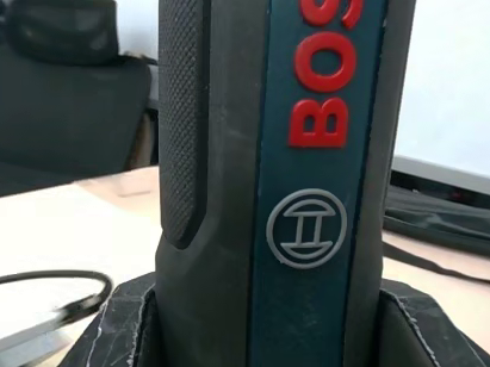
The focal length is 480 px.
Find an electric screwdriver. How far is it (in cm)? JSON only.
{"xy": [283, 42], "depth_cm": 5.7}
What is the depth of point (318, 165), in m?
0.062
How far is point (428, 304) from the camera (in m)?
0.074
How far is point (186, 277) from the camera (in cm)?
6.8
